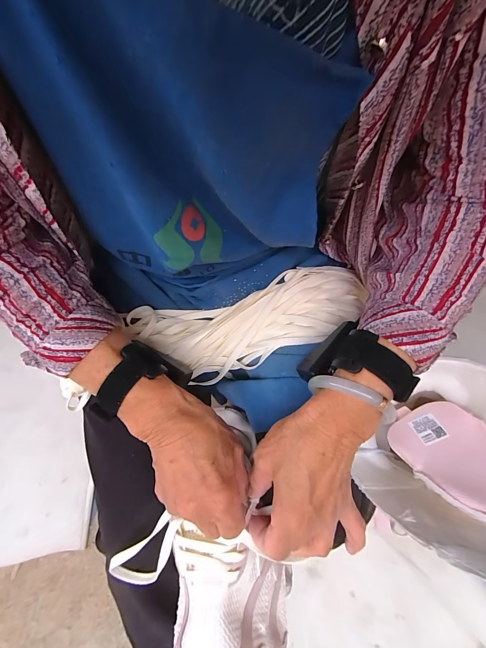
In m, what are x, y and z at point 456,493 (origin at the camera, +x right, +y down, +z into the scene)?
(0.171, 0.136, 0.232)

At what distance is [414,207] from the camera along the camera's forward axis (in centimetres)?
23.2

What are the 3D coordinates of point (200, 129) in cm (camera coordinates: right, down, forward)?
(-2.3, -10.6, 15.8)

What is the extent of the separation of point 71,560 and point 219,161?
0.77 meters

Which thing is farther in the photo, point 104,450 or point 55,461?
point 55,461

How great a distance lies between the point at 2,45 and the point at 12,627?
0.86 meters

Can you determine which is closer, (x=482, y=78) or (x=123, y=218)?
(x=482, y=78)

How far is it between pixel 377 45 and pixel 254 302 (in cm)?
21.5

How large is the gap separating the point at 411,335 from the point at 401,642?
70.6cm

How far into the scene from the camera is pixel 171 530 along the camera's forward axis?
25.5 cm

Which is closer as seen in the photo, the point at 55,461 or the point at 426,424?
the point at 426,424

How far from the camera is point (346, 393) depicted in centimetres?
20.7

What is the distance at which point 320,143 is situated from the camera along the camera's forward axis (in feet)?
0.65

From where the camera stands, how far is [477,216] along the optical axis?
0.20 meters

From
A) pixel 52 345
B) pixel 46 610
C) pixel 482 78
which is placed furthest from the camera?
pixel 46 610

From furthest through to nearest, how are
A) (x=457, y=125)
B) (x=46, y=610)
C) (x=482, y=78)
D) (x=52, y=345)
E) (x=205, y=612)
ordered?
(x=46, y=610) → (x=205, y=612) → (x=52, y=345) → (x=457, y=125) → (x=482, y=78)

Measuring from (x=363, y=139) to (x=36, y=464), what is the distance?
2.646 ft

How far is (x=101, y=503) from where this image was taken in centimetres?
30.6

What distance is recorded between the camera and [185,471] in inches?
8.70

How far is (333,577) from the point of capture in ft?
1.91

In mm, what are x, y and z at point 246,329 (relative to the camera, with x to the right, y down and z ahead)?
(4, 6, 318)

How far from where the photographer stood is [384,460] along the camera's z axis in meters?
0.30
